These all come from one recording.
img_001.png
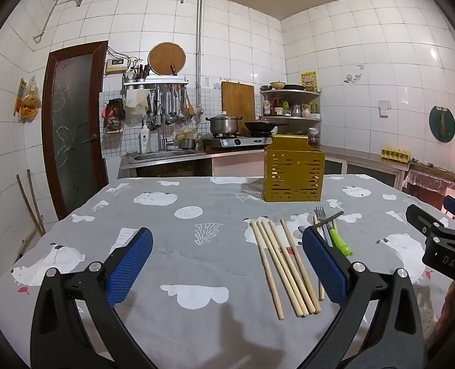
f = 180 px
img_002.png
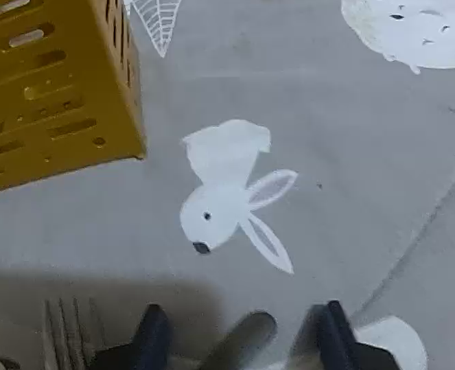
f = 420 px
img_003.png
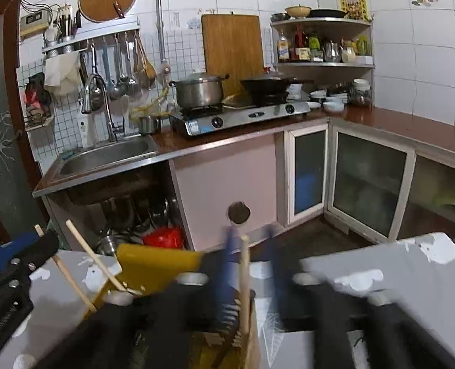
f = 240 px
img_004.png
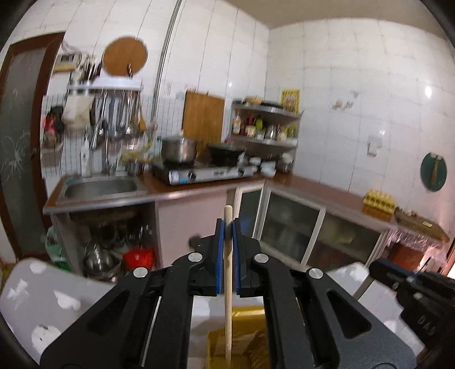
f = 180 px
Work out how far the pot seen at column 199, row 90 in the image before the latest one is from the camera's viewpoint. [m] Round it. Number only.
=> 1.1
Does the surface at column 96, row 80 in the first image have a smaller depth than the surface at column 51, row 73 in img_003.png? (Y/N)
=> N
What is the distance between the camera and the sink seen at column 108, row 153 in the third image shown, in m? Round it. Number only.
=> 1.1
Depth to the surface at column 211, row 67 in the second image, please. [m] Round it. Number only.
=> 0.2
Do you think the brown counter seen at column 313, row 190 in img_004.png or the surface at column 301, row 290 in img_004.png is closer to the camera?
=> surface at column 301, row 290 in img_004.png
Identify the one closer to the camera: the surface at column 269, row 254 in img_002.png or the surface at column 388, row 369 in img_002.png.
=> surface at column 388, row 369 in img_002.png
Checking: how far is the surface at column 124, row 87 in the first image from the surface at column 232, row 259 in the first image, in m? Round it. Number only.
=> 1.6
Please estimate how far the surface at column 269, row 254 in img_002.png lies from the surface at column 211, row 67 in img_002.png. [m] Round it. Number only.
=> 0.1
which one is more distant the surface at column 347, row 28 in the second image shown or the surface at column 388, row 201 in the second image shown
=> surface at column 347, row 28 in the second image shown
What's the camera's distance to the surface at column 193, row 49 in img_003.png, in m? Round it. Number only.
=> 1.4
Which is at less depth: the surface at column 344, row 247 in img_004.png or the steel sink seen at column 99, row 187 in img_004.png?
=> steel sink seen at column 99, row 187 in img_004.png
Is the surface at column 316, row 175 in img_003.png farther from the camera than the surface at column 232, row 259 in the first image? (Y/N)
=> Y
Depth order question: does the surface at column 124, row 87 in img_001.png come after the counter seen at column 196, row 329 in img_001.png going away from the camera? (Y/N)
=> Y
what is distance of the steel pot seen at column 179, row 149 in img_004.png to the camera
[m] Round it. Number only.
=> 1.1
